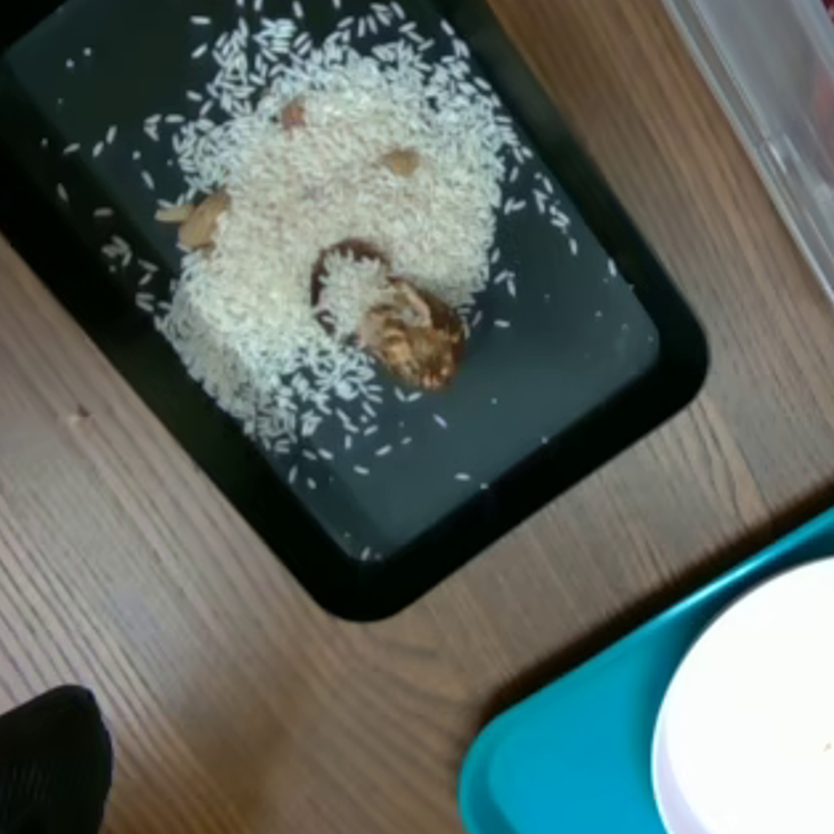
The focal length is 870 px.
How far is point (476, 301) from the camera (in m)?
0.356
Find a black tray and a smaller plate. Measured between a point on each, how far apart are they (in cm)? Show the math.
Black tray: at (38, 51), depth ≈ 32.1 cm
Smaller plate: at (824, 675), depth ≈ 40.3 cm
Gap across the image ≈ 41.3 cm
Depth gap = 40.3 - 32.1 = 8.2 cm
Straight-line distance = sqrt(gap across the image^2 + depth gap^2) = sqrt(41.3^2 + 8.2^2) = 42.1 cm
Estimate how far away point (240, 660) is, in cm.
38.2
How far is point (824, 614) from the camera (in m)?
0.395
